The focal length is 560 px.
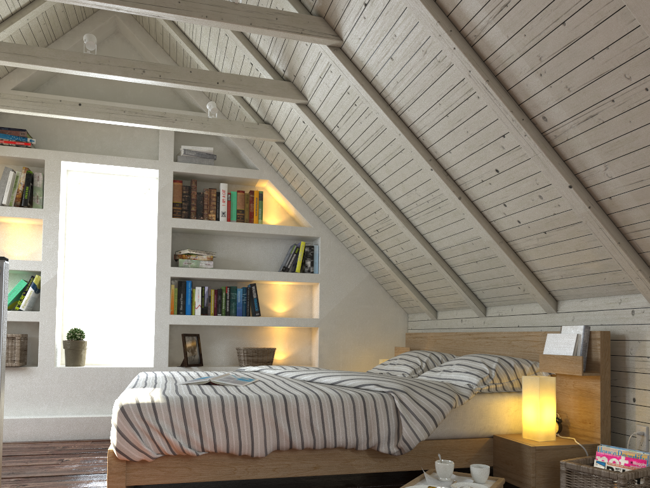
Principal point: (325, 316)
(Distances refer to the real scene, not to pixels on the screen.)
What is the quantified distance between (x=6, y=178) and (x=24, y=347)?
1074 millimetres

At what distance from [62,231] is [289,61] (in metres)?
1.96

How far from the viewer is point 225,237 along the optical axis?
4056mm

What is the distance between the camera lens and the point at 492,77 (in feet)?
6.02

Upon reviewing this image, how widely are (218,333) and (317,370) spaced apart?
4.92 feet

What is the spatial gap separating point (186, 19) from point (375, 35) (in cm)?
72

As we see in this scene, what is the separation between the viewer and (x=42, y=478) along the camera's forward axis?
8.40ft

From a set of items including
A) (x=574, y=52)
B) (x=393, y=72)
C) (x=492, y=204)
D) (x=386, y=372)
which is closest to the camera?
(x=574, y=52)

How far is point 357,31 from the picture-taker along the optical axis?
85.6 inches

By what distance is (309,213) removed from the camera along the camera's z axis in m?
4.02

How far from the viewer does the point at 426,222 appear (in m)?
2.92

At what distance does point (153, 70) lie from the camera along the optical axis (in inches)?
105

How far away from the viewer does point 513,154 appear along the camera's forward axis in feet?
6.74

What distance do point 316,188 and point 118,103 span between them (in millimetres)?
1452

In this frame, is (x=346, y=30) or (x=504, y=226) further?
(x=504, y=226)

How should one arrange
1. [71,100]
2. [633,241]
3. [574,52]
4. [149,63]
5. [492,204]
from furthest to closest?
[71,100]
[149,63]
[492,204]
[633,241]
[574,52]

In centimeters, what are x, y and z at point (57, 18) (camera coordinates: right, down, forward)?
(-164, -183, 342)

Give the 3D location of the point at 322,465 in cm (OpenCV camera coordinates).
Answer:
(-1, 57, 213)

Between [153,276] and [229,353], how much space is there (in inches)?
29.9

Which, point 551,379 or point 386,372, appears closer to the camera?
point 551,379

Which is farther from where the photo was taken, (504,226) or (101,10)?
(101,10)

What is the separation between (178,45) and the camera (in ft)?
11.6

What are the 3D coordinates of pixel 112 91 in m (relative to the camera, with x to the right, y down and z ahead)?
(-1.48, -1.56, 3.88)
